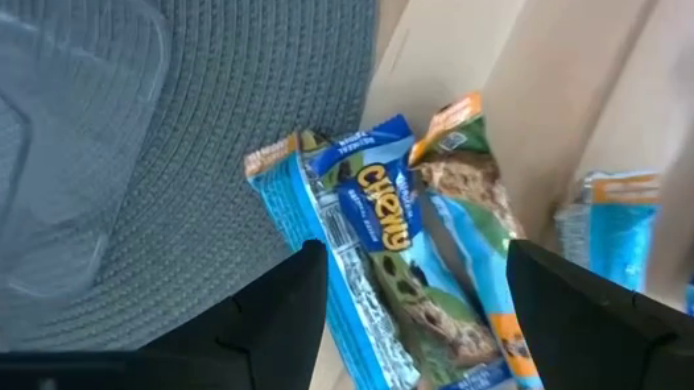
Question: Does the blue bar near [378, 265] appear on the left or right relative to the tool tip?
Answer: left

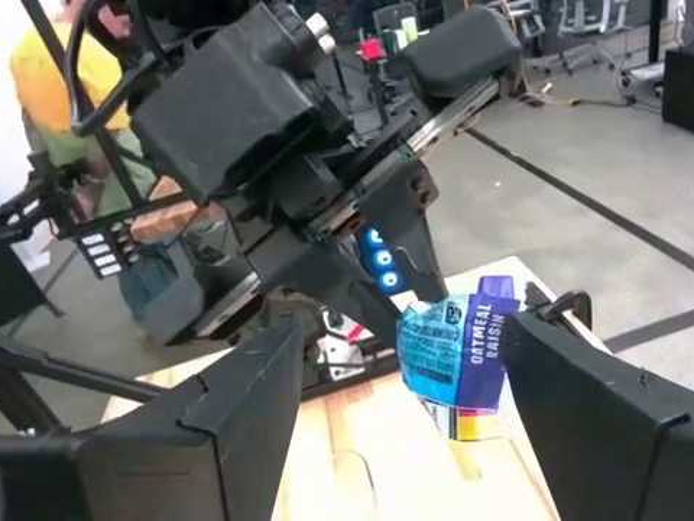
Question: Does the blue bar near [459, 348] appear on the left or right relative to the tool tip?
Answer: right

